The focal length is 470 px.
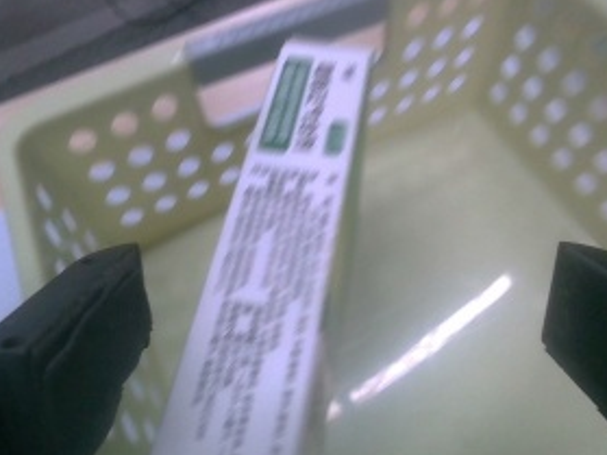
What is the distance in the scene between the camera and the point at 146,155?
0.599 feet

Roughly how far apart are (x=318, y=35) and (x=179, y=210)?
0.095m

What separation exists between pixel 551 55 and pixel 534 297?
0.332 ft

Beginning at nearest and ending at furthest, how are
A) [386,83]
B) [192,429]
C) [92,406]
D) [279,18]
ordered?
1. [92,406]
2. [192,429]
3. [279,18]
4. [386,83]

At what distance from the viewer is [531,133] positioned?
22.2cm

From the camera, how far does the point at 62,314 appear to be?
0.066 meters

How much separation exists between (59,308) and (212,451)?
4.3 cm

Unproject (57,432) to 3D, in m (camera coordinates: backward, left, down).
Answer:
(-0.061, 0.033, 0.027)

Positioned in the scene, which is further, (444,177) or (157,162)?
(444,177)

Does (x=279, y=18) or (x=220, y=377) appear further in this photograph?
(x=279, y=18)

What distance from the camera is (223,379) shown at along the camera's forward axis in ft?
0.318

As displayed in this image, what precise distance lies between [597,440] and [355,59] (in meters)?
0.162

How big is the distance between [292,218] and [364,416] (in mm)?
103

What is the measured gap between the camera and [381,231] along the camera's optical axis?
217 millimetres

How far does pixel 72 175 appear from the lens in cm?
17.3

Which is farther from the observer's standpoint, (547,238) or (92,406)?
(547,238)

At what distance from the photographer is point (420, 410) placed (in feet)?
0.595

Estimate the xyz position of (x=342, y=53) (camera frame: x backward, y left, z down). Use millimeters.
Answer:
(-146, -12, -53)

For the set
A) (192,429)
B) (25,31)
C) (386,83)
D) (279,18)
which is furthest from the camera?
(25,31)

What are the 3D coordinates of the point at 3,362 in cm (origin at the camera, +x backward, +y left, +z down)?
(-5.7, 3.7, 1.7)

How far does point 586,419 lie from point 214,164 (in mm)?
178

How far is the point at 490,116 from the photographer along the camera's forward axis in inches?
9.53

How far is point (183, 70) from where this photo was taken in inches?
6.50
